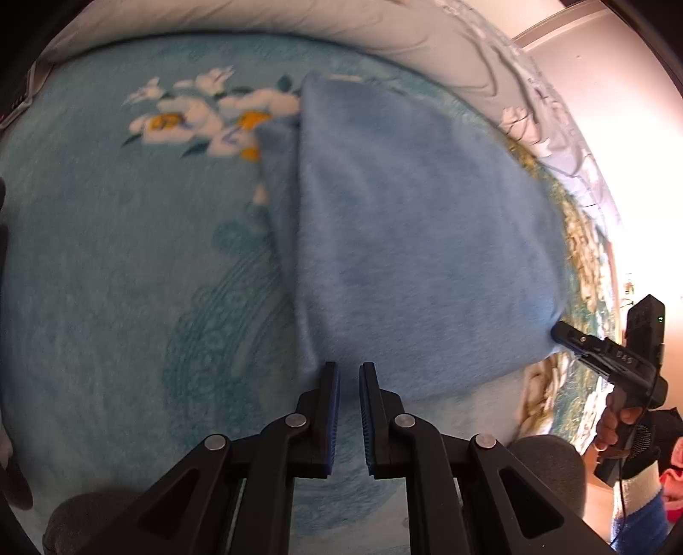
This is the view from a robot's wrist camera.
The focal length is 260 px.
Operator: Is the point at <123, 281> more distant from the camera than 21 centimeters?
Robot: no
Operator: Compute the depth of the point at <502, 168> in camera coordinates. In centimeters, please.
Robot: 22.5 centimeters
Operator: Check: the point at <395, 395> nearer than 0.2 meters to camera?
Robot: yes
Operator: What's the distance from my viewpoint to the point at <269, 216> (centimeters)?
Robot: 14.7 centimeters
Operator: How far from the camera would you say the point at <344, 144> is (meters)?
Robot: 0.158 meters
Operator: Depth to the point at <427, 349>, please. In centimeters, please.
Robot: 16.1 centimeters
